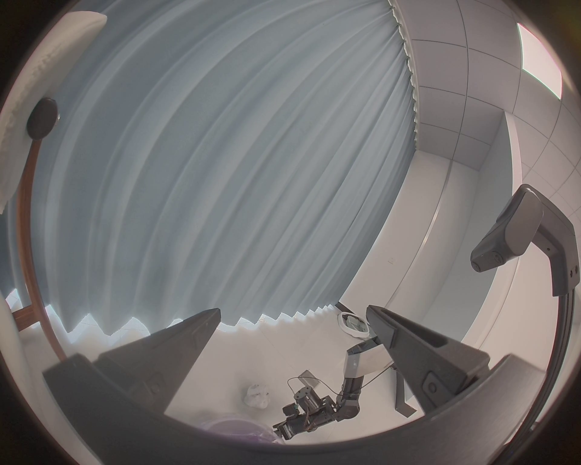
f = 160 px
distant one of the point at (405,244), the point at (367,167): the point at (405,244)
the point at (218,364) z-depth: 54.3 cm
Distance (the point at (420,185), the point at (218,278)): 253.3 cm
